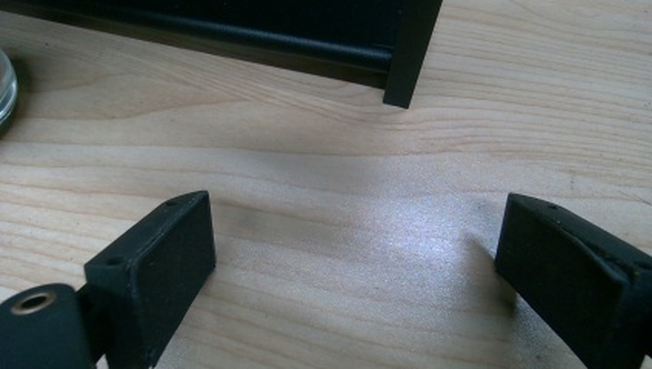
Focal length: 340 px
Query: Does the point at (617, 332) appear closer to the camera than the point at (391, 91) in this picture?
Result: yes
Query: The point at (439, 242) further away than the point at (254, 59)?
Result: no
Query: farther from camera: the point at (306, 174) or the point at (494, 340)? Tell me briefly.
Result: The point at (306, 174), I'd say.
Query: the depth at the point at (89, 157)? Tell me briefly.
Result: 6.0 inches or so.
